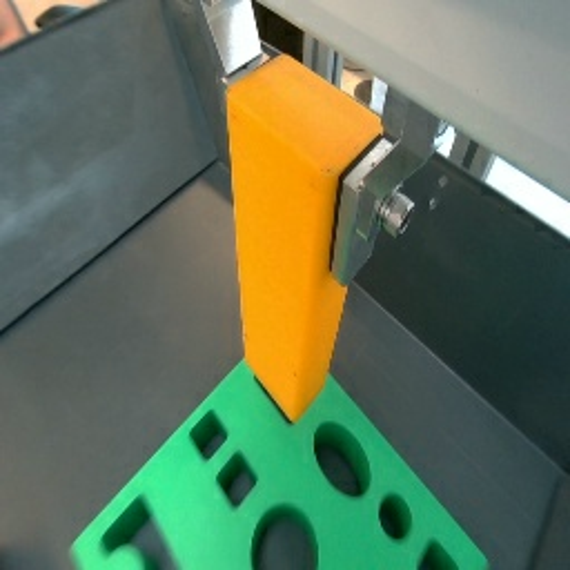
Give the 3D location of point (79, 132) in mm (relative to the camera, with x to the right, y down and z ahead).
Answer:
(-262, -150, 452)

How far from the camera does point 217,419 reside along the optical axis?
321mm

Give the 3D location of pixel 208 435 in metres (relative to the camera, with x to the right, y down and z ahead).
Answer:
(-0.069, 0.110, 0.338)

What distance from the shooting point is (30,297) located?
1.396 ft

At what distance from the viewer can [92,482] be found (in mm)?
335

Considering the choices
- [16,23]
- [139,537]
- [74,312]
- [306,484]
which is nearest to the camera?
[306,484]

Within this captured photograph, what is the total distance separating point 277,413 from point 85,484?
19.5 cm

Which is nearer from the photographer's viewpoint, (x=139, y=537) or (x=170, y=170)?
(x=139, y=537)

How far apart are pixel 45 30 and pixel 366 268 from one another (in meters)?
0.46

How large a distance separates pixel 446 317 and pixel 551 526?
163 mm

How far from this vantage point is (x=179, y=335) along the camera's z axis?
0.41 metres

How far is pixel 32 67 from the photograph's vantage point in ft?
1.40

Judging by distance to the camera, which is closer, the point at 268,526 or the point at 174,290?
the point at 268,526

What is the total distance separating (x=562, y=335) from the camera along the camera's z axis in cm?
29.9

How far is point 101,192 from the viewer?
0.47 meters

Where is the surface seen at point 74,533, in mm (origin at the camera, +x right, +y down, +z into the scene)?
(-187, 171, 315)

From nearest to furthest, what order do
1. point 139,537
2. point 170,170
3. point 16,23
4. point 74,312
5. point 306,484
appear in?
point 306,484, point 139,537, point 74,312, point 170,170, point 16,23

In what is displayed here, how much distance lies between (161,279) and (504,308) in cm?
38.4

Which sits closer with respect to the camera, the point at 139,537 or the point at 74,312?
the point at 139,537

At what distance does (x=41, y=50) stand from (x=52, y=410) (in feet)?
1.09

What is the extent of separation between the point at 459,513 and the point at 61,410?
0.41 metres

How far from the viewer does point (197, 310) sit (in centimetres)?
42.4

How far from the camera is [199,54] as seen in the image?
49.0 cm
